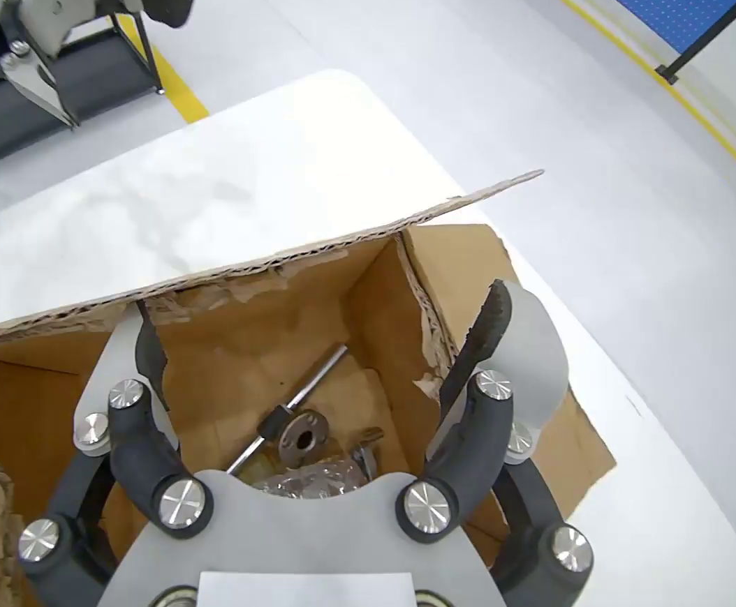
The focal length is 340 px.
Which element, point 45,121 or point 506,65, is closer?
point 45,121

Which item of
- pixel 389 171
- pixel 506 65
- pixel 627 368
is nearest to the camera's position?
pixel 389 171

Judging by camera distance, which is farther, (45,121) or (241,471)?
(45,121)

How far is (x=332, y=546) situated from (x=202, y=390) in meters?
0.31

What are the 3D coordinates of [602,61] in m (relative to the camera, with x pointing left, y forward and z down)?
(-1.355, 1.917, -1.383)

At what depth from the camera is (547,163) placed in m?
1.49

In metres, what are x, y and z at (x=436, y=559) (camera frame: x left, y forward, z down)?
(-0.011, 0.060, 0.044)

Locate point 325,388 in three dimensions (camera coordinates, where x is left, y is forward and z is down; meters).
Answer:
(0.050, 0.352, 0.092)

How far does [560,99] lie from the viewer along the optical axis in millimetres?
1675

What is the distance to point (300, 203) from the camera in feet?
1.34

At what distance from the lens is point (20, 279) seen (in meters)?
0.29

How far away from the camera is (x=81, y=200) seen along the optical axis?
32.9 cm

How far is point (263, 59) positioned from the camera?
1232 millimetres

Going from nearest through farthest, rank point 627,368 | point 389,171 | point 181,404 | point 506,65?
1. point 181,404
2. point 389,171
3. point 627,368
4. point 506,65

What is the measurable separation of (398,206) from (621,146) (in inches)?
72.58

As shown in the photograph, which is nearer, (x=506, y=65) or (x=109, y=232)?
(x=109, y=232)

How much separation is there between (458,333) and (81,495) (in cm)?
22.1

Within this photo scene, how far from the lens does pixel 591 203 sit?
1.50m

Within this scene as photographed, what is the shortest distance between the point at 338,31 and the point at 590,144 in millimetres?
1288

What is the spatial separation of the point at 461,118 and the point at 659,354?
3.954 ft

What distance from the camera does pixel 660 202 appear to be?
1.64 meters

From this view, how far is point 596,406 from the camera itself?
452 mm

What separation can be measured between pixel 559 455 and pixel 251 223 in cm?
37.0
